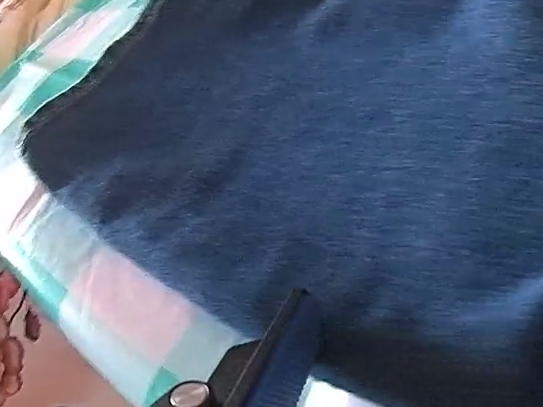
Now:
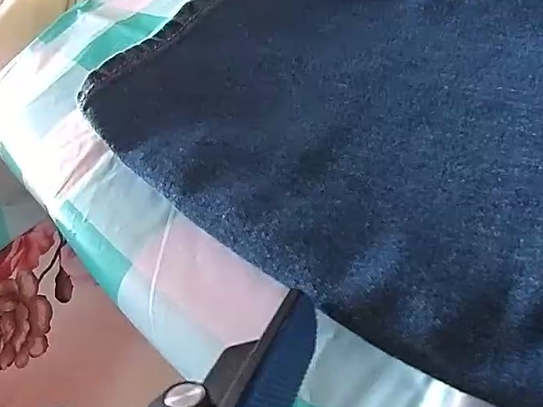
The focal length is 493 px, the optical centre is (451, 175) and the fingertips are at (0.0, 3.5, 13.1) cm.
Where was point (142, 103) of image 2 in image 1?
[69, 144]
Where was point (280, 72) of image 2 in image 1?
[187, 103]
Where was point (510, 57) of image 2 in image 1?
[393, 66]
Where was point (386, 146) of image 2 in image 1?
[275, 162]
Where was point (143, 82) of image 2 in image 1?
[70, 125]
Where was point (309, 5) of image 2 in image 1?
[214, 39]
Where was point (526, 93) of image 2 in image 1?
[405, 99]
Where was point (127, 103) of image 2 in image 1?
[57, 145]
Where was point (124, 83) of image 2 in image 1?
[53, 127]
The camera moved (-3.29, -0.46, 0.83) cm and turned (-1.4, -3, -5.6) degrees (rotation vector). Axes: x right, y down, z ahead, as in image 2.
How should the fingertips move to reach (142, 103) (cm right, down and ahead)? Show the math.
Same point in image 1: (69, 144)
Lens distortion: too large to triangulate
Depth by eye ≈ 17.2 cm
Right of the camera ≈ -12.7 cm
Down from the camera ≈ -3.0 cm
Offset = (right, down, depth) - fingertips = (-12.7, -3.0, 17.2) - (0.0, 3.5, 13.1) = (-12.7, -6.5, 4.1) cm
Between the fingers? no
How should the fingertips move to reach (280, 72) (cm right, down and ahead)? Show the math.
Same point in image 1: (187, 103)
Lens distortion: too large to triangulate
Depth by eye ≈ 18.9 cm
Right of the camera ≈ -7.0 cm
Down from the camera ≈ -4.2 cm
Offset = (right, down, depth) - fingertips = (-7.0, -4.2, 18.9) - (0.0, 3.5, 13.1) = (-7.0, -7.7, 5.8) cm
Between the fingers? no
